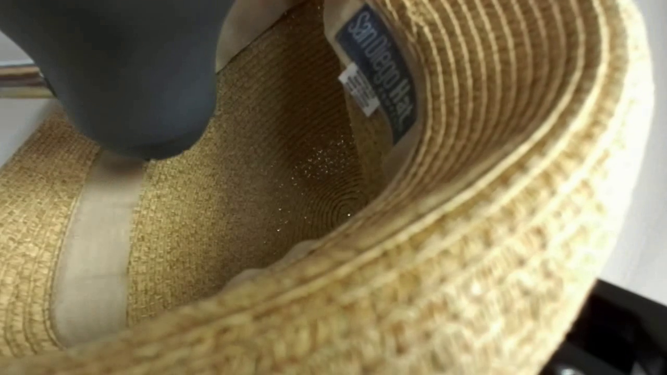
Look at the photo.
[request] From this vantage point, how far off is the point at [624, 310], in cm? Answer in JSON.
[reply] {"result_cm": 9.6}
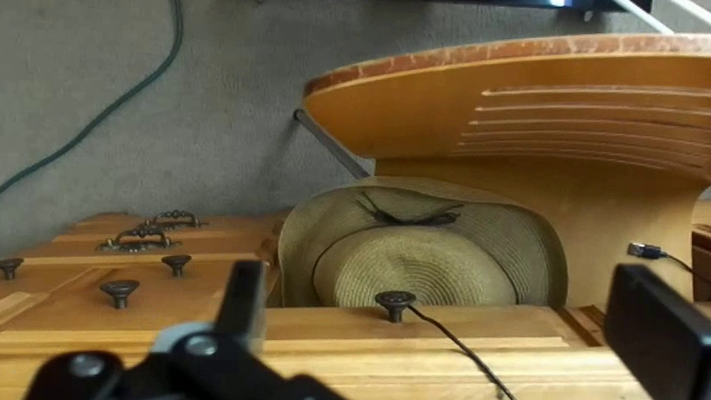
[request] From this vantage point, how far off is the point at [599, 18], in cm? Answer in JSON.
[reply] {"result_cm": 108.9}
